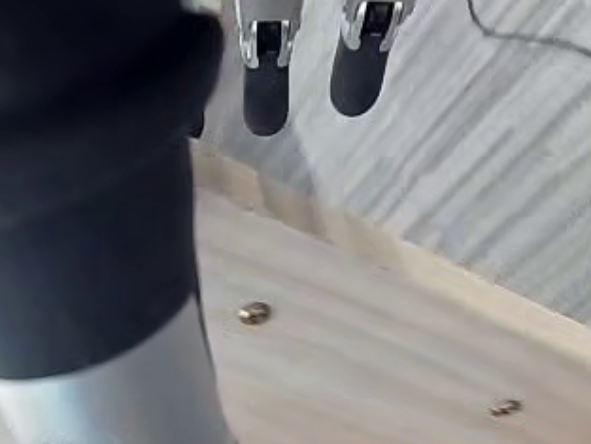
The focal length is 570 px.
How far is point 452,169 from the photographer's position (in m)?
1.160

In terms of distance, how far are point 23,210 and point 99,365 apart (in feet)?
0.061

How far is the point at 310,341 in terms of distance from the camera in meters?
0.172

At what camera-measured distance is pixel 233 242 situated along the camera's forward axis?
0.480ft

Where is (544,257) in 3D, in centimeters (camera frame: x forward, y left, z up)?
(93.2, -37.1, -5.8)

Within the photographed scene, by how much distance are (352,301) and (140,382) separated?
0.112m

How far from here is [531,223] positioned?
972 millimetres

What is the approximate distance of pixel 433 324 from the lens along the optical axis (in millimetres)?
179

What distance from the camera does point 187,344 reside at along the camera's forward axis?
0.064m

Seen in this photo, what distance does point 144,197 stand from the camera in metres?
0.053

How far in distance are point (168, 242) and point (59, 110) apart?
1.8 centimetres

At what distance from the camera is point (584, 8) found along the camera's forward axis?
1.059 meters

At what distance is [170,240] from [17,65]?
23 mm

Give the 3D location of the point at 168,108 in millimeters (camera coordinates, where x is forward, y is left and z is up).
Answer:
(50, 11, 10)

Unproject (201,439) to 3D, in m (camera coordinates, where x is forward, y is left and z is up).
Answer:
(0.068, 0.012, -0.027)

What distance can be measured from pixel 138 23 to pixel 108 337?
30 mm

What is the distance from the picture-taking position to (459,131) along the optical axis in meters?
1.182
